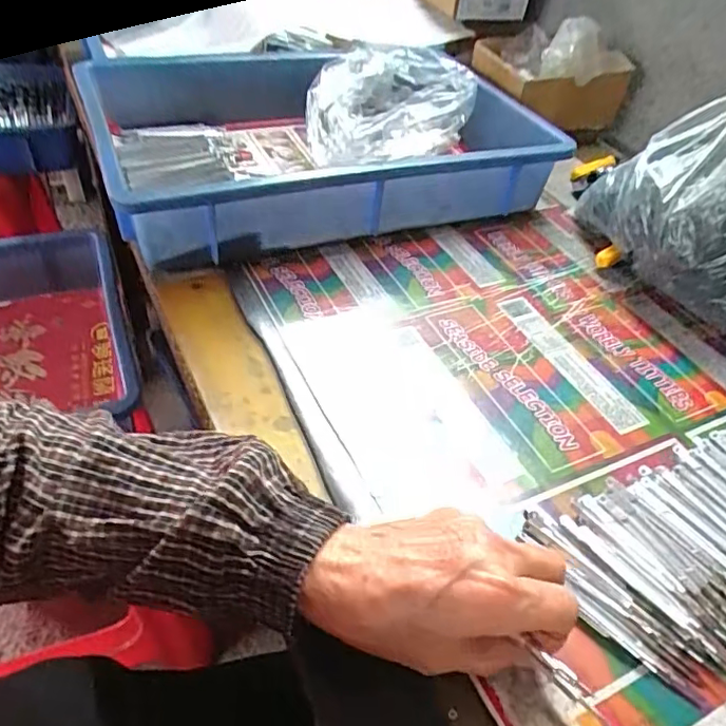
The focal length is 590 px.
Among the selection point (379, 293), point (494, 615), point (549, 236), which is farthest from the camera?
point (549, 236)

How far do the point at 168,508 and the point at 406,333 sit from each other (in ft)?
0.816

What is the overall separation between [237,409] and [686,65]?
630mm

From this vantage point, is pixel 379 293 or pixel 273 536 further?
pixel 379 293

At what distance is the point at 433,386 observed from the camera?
0.435m

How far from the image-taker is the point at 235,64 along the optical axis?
664mm

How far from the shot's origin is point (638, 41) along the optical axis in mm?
707

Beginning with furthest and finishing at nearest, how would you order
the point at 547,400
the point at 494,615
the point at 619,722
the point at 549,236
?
the point at 549,236
the point at 547,400
the point at 619,722
the point at 494,615

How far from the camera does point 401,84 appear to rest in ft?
2.351

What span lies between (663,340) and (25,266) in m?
0.683

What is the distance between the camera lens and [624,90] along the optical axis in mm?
703

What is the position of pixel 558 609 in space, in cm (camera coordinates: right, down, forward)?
(8.6, 10.9, 26.1)

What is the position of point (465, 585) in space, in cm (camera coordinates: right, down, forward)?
(4.4, 9.4, 25.1)

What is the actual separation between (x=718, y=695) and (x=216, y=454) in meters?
0.285

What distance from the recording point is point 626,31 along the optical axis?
695mm

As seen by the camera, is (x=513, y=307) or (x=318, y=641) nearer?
(x=318, y=641)

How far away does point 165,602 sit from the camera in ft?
0.914

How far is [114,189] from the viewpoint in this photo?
0.444 metres

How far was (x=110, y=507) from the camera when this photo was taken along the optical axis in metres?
0.280

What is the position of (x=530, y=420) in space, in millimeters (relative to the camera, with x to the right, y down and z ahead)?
(120, 41, 424)

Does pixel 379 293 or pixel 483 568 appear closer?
pixel 483 568

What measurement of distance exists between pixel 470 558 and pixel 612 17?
2.296 ft

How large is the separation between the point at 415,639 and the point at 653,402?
287 mm
